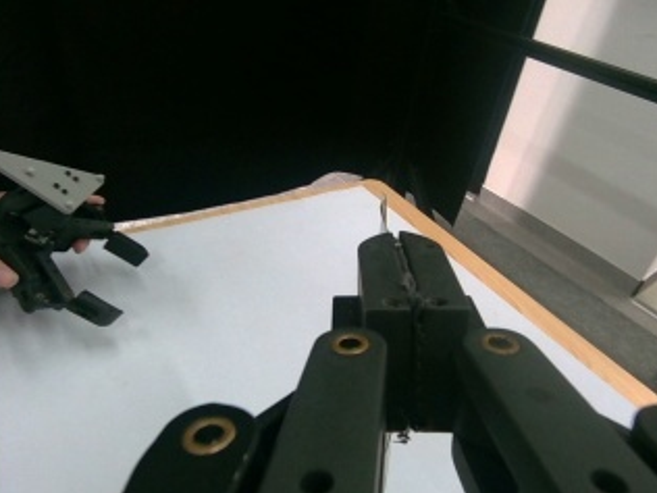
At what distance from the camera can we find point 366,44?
1382 mm

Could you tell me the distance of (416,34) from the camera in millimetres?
1427

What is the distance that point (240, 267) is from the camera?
53.3 centimetres

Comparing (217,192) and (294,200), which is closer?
(294,200)

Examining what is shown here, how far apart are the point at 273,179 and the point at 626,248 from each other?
4.192ft

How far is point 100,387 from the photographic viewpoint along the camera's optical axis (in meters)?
0.39

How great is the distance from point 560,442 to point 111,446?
38.1cm

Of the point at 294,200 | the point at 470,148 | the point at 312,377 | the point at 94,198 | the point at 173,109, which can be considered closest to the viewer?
the point at 312,377

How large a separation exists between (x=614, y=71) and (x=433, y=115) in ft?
1.96

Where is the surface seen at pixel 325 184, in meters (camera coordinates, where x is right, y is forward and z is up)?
(-0.008, 1.634, 0.225)

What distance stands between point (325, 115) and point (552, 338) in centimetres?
114.4

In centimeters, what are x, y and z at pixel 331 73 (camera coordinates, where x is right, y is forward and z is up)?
(1.2, 139.9, 53.5)

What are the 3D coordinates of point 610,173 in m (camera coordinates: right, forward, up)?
(1.001, 1.533, 0.259)

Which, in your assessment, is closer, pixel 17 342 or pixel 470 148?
pixel 17 342

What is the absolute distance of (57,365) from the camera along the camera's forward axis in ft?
1.33

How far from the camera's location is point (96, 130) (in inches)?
46.38

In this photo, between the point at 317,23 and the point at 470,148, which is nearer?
the point at 317,23

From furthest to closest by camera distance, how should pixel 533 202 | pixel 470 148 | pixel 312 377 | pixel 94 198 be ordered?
pixel 533 202 → pixel 470 148 → pixel 94 198 → pixel 312 377

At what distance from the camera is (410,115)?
1.58 metres

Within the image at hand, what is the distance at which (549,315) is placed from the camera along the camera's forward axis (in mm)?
538

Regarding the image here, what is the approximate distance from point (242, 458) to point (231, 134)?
1.38 m

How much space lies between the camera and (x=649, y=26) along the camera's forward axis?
132.2 cm

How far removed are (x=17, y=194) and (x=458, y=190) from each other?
4.330ft
